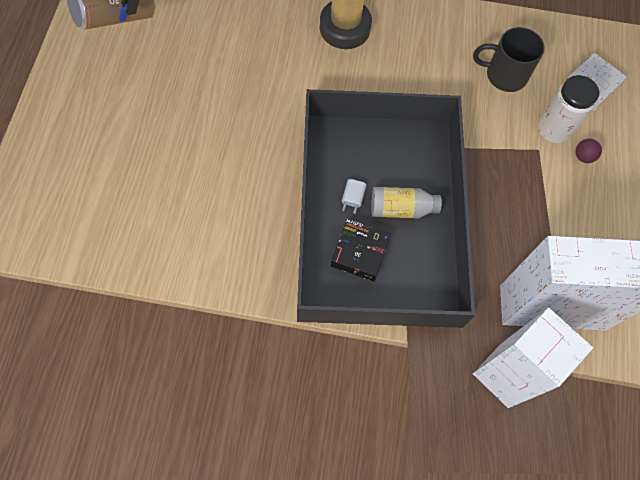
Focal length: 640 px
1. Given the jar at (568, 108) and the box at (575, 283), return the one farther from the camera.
The more distant is the jar.
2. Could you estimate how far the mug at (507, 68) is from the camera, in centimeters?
The camera is 111.9 centimetres from the mug at (507, 68).
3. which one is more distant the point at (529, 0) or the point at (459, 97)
The point at (529, 0) is more distant.
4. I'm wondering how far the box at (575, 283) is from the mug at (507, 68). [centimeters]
Best guess: 47.1 centimetres.
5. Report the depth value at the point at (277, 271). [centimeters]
Maybe 102.9 centimetres.
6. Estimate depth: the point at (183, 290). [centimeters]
About 101.2 centimetres.
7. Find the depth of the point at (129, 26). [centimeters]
The camera is 120.0 centimetres from the point at (129, 26).
